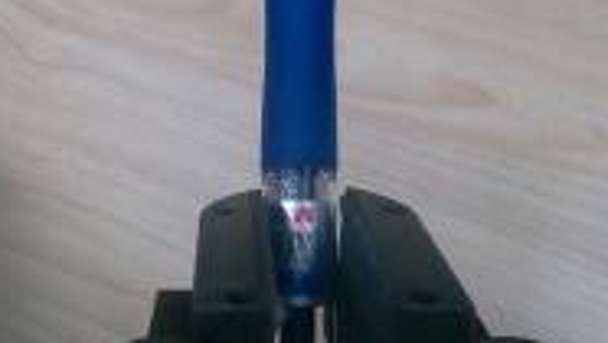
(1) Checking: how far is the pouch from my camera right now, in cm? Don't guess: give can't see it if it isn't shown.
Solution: can't see it
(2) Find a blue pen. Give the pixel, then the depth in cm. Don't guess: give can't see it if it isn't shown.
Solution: (299, 27), 11.6 centimetres
